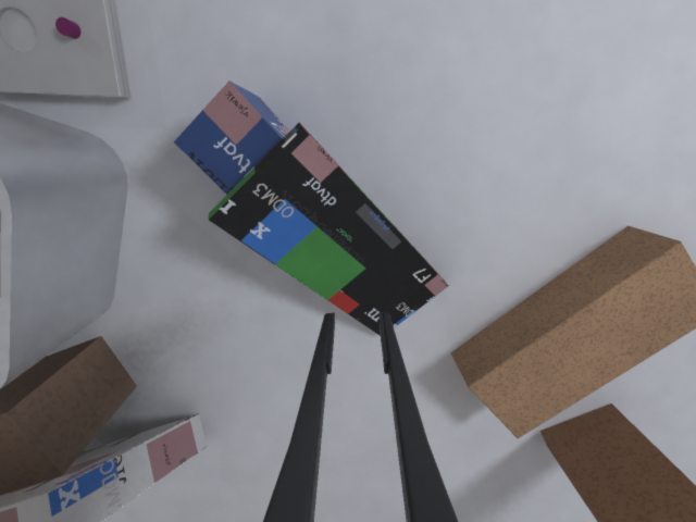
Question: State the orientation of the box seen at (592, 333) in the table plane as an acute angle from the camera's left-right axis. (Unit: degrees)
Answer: 42 deg

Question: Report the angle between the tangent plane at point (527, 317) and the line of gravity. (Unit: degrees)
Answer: 0 deg

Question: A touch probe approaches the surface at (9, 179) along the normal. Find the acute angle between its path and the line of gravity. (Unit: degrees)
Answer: 89 deg

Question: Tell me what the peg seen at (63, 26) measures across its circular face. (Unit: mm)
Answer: 9 mm

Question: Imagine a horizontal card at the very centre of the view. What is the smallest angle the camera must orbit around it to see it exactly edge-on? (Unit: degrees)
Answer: 71 deg

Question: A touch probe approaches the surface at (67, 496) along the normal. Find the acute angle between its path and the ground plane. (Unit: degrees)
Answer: 0 deg

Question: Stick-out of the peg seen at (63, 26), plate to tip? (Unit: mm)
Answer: 7 mm

